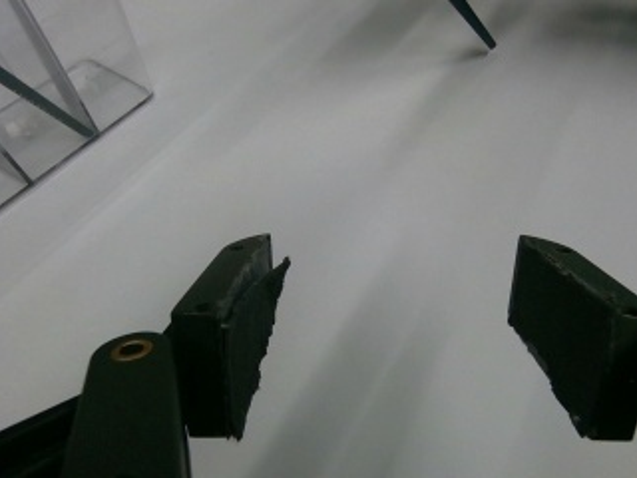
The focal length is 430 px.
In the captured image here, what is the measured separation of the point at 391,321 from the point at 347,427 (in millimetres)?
48

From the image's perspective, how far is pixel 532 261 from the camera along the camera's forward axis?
88 mm

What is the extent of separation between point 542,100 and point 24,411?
0.32 metres

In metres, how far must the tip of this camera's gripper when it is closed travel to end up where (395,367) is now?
0.08

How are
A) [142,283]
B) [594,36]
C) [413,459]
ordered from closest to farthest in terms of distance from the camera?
1. [413,459]
2. [142,283]
3. [594,36]

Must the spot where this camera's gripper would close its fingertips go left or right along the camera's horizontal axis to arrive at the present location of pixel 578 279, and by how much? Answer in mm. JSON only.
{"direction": "right", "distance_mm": 28}

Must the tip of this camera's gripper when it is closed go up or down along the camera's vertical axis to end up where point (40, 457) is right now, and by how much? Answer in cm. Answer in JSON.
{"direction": "down", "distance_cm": 2.3}

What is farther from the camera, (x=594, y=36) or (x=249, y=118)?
(x=594, y=36)

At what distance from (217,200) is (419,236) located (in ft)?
0.34

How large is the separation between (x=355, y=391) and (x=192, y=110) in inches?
7.17

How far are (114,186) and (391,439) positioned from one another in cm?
17.9

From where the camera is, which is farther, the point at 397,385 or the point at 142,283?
the point at 142,283

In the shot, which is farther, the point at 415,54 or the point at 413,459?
the point at 415,54

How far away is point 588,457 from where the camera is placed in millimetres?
161

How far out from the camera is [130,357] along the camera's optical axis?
6.9 cm

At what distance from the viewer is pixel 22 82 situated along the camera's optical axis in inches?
7.74

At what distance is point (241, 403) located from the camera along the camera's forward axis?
3.02 inches

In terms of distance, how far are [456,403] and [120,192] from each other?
0.618ft

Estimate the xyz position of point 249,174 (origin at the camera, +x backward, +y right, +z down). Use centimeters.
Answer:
(-23.3, -3.6, -3.4)

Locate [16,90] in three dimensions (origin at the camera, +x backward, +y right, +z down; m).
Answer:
(-0.196, -0.129, -0.064)

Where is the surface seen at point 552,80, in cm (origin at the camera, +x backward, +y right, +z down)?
(-28.1, 16.0, -10.8)

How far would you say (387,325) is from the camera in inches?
7.48

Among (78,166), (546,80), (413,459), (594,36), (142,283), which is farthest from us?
(594,36)

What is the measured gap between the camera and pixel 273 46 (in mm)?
290

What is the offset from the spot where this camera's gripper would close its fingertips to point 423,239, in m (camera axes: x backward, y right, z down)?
(-0.101, 0.033, -0.007)

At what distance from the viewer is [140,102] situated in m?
0.26

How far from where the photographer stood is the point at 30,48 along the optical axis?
7.55 inches
